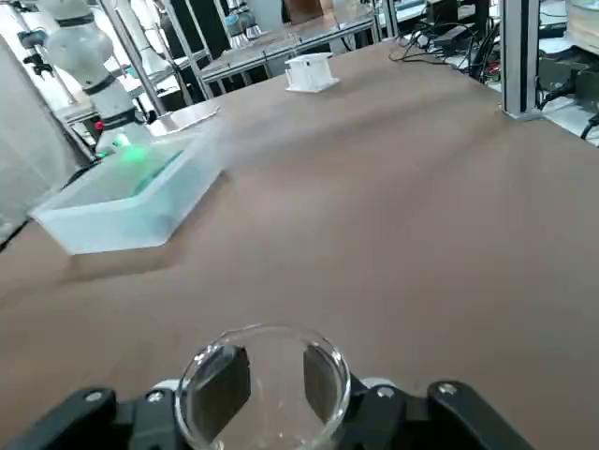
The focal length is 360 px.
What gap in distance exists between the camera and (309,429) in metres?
0.172

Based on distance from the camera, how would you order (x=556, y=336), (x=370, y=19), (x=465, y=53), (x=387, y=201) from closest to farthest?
(x=556, y=336) < (x=387, y=201) < (x=465, y=53) < (x=370, y=19)

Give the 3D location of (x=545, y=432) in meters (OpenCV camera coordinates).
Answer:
(0.159, 0.134, 0.234)

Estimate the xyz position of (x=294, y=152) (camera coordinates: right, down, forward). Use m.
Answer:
(-0.014, -0.164, 0.806)

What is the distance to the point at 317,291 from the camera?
16.30 inches

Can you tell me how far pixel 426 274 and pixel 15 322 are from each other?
617mm

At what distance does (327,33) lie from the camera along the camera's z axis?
2.115 m

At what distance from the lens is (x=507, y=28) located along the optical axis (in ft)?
1.818

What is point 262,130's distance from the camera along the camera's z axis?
1.027 metres

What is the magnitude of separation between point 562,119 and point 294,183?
0.443m

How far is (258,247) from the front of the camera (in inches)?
20.90

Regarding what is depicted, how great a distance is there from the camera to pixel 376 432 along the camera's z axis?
107 millimetres

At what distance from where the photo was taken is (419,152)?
61.7 centimetres

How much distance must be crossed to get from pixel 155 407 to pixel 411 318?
271 mm

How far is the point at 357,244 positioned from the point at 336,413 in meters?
0.342

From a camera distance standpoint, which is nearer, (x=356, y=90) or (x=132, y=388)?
(x=132, y=388)

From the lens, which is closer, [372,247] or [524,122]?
[372,247]

